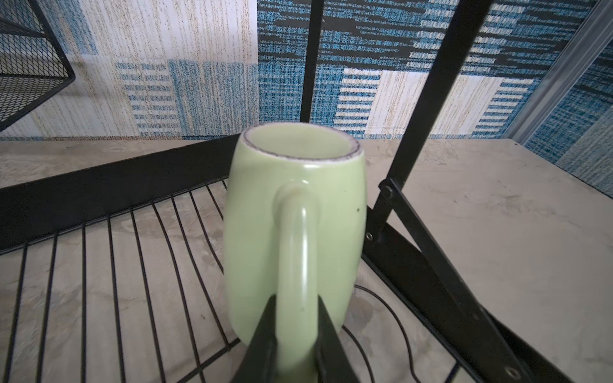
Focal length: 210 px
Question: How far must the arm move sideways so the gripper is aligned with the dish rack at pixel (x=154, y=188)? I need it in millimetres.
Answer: 141 to the left

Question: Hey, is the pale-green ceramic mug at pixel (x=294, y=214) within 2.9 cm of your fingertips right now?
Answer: No

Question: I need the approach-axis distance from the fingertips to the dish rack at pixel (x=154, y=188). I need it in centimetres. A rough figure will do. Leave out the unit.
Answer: 13

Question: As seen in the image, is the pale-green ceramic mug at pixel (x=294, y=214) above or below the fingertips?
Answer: Above

